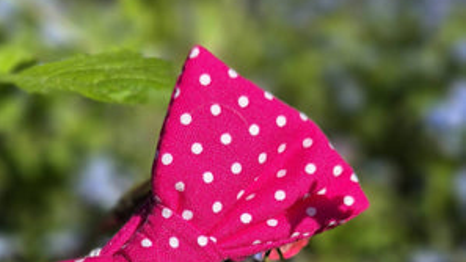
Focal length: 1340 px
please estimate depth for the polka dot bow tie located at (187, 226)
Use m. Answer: Depth: 0.294m.
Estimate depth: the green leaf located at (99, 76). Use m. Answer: Approximately 0.317m.
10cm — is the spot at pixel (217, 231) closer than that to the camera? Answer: No.
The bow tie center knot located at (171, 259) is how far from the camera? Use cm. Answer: That's 29.1cm.
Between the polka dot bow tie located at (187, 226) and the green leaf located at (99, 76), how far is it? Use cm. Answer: It comes to 4.9cm.
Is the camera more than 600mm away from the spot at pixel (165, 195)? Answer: No.
